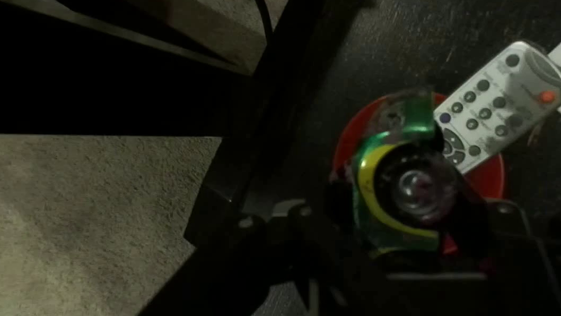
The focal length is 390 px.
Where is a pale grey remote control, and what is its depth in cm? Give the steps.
Pixel: (515, 91)
Endpoints: (474, 74), (521, 134)
Size in the image = √((521 - 474)² + (134 - 74)²) = 76 px
Real size ≈ 4.6 cm
Depth = focal length × real size / size in the image = 390 × 4.6 / 76 = 23.6 cm
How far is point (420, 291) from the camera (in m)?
0.09
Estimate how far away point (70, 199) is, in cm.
104.5
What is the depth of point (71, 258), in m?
1.05
